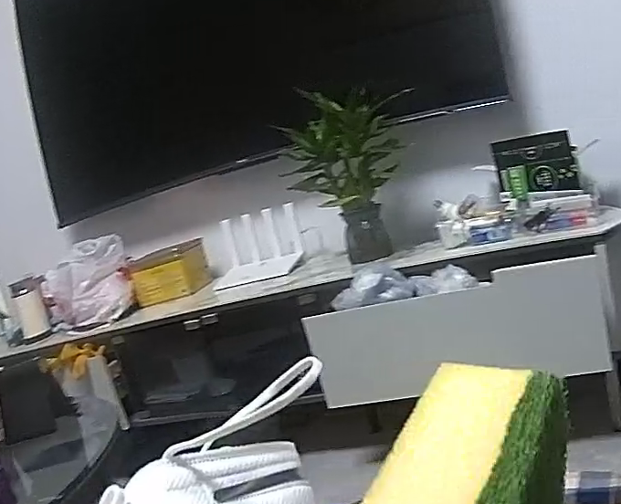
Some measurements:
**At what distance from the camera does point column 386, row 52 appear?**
1.7 meters

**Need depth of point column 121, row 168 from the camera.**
2.1 meters

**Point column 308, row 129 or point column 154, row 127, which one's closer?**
point column 308, row 129

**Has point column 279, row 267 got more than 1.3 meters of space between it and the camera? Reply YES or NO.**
YES

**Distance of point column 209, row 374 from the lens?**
1.8 meters

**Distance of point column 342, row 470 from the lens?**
1.6 meters

